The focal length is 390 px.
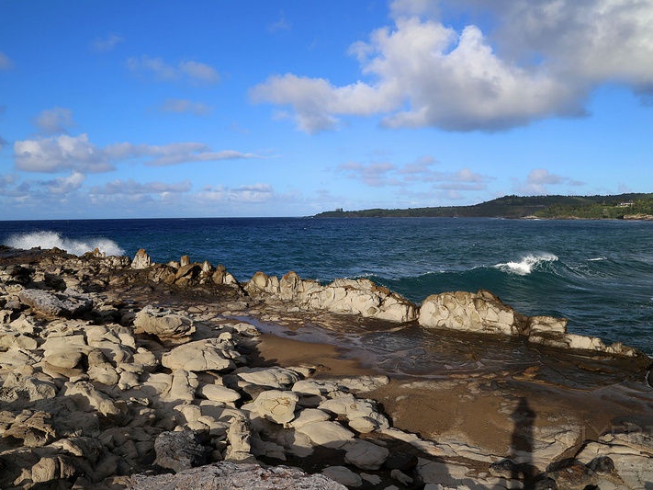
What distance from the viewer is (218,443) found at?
5231mm

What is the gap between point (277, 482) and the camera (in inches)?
143

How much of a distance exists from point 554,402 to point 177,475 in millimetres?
6350

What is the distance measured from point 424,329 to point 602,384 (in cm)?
485

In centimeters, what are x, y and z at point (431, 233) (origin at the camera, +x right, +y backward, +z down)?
(1701, -6438, -191)

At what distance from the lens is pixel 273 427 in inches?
239

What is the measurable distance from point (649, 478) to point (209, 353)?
7.33 m

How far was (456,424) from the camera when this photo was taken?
6.35m

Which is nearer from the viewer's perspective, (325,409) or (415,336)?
(325,409)

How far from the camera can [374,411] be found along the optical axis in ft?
21.3

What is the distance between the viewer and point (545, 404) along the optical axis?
271 inches

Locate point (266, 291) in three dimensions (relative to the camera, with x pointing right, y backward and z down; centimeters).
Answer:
(-245, -1607, 193)

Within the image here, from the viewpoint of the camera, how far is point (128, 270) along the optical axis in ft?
67.7

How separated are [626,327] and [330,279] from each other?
13063mm

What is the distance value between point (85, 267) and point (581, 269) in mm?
29264

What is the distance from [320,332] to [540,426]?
645cm

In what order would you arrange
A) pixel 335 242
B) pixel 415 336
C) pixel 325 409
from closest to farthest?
pixel 325 409
pixel 415 336
pixel 335 242

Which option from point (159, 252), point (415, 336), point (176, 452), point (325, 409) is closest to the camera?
point (176, 452)

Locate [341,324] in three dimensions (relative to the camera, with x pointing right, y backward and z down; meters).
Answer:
(0.46, -12.36, 2.51)

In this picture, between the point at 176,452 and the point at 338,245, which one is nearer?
the point at 176,452

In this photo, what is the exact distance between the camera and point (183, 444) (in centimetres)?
482

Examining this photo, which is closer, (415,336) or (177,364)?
(177,364)

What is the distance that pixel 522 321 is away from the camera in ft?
37.8
